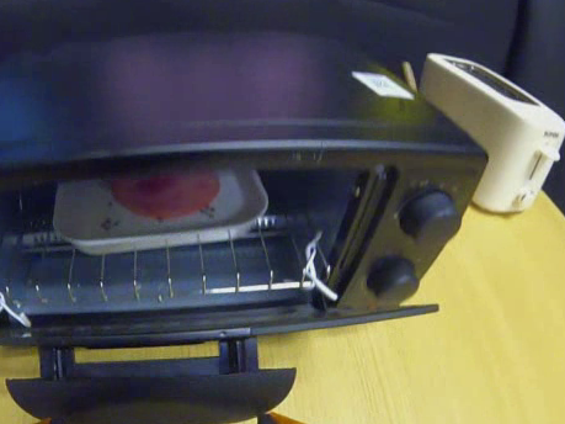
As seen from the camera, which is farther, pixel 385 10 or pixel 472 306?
pixel 385 10

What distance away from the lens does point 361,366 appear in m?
0.288

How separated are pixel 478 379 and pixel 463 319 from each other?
7.1 centimetres

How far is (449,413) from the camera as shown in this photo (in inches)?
10.12

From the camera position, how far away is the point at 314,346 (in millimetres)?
299

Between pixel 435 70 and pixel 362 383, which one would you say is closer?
pixel 362 383

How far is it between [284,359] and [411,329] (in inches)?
4.81

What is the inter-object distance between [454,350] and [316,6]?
63.6cm

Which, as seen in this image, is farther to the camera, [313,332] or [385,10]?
[385,10]

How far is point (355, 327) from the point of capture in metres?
0.321

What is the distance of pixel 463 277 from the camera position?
39.1 centimetres

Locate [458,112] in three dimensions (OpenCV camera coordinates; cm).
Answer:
(26.6, -16.5, 51.6)

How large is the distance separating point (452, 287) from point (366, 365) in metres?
0.148

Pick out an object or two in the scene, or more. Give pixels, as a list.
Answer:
- toaster oven (174, 201)

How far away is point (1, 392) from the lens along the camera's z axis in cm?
20.9

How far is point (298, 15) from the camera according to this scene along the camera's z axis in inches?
24.63

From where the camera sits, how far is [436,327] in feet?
1.088

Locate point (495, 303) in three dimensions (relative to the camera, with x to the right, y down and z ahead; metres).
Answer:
(0.235, 0.097, 0.365)
